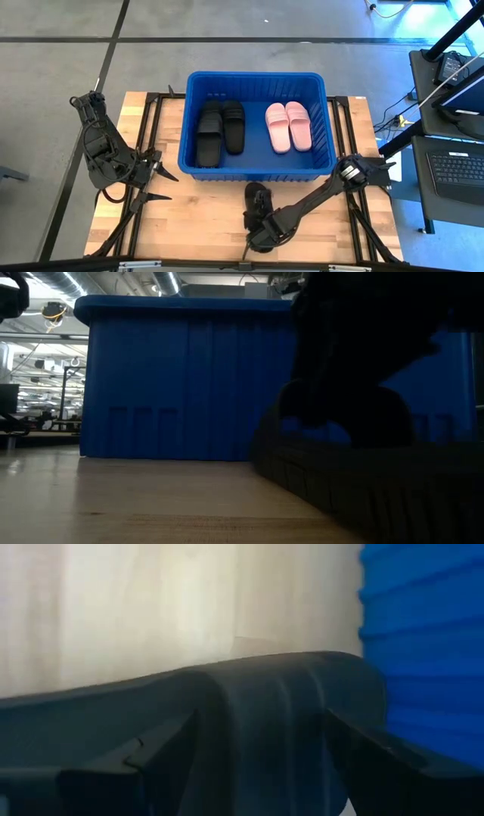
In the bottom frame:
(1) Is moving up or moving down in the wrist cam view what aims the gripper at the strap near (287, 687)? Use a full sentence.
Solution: To point right at the strap near (287, 687), the image-frame shift for the gripper is up.
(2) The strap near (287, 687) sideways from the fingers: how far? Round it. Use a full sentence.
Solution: Compared with the fingertips, the strap near (287, 687) sits off to the side by 1 cm to the right.
